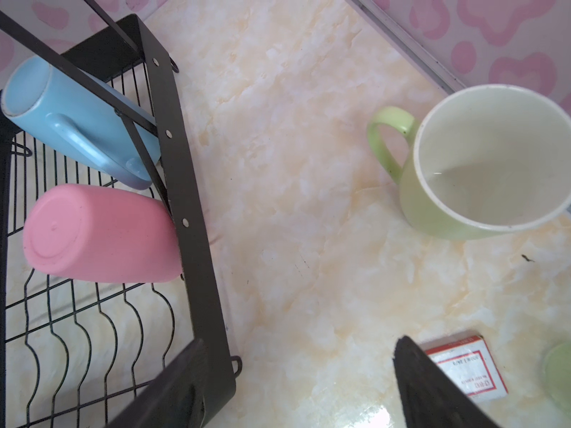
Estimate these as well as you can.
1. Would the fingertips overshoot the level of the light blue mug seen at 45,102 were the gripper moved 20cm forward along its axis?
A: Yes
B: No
A
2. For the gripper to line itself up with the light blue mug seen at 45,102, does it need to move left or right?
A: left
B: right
A
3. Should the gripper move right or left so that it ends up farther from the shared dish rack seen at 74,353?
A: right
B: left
A
